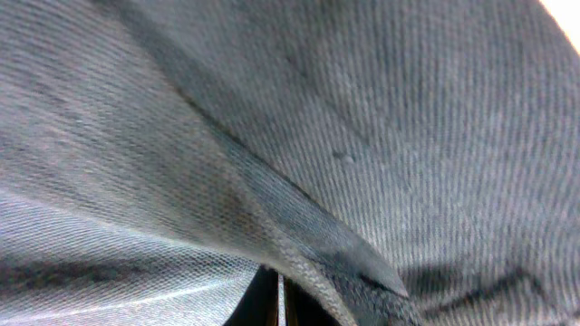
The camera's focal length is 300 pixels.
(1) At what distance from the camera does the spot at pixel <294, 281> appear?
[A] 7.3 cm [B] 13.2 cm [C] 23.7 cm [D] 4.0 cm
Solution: A
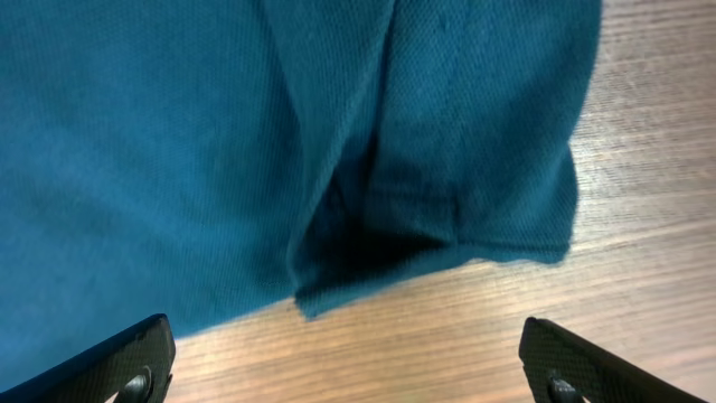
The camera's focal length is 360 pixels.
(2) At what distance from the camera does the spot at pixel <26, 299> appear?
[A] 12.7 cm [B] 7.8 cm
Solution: A
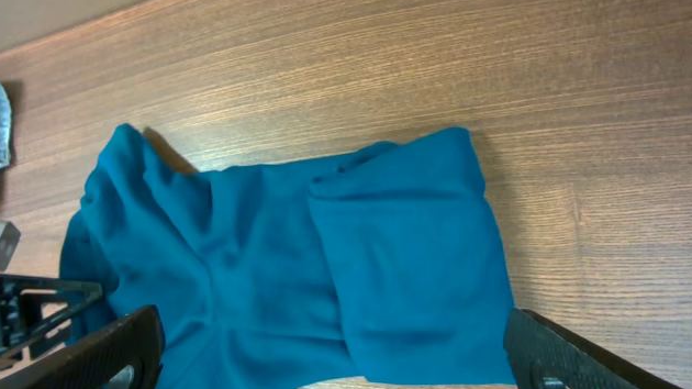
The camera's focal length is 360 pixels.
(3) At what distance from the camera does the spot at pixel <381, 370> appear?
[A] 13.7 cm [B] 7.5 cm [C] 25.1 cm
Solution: C
